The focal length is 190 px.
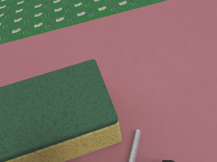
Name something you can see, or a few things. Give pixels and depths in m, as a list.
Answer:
- sponge (57, 115): 0.136 m

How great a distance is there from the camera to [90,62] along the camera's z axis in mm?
169

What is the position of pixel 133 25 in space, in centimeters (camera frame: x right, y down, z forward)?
(3.4, -7.8, 26.4)

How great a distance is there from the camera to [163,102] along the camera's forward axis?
17.4cm

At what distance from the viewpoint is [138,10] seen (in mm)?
288

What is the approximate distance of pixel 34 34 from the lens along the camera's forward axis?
6.615 feet

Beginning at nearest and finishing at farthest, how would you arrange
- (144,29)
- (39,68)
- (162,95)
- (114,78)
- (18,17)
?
(162,95)
(114,78)
(39,68)
(144,29)
(18,17)

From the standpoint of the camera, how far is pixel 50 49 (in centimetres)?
25.4

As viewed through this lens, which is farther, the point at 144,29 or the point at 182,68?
the point at 144,29

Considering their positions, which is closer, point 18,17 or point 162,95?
point 162,95

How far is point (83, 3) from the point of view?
7.663 ft

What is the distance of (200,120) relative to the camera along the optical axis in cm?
15.8

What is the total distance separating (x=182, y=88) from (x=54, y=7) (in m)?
2.483

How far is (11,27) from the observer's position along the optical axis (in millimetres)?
2184

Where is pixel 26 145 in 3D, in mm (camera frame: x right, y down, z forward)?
(-53, 42, 124)

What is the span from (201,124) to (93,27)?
191mm

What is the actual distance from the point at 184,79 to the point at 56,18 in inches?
87.28

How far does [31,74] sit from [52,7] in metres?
2.428
